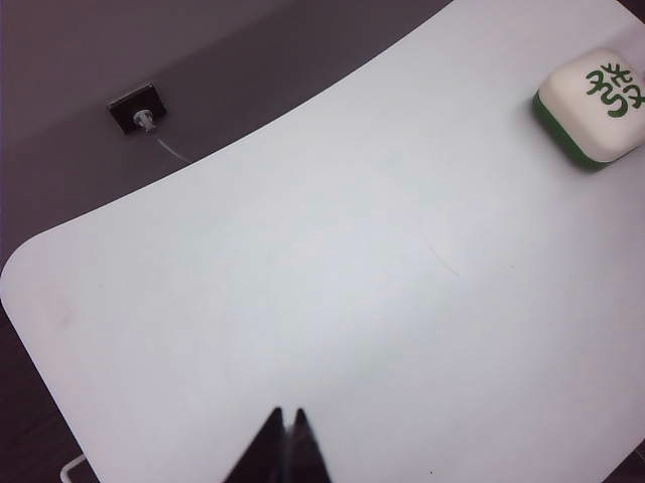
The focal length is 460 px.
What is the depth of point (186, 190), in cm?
44.0
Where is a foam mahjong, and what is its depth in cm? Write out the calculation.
Position in the image: (595, 107)
Edge pixels: (568, 62), (625, 154)
Size in pixels = sqrt((625 - 568)^2 + (154 - 62)^2) = 108 px
Actual size: about 10.4 cm
Distance from the camera = focal length * actual size / size in pixels = 460 * 10.4 / 108 = 44.3 cm
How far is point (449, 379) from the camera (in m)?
0.40
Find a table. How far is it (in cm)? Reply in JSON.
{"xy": [332, 283], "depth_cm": 42.0}
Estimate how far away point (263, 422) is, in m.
0.38
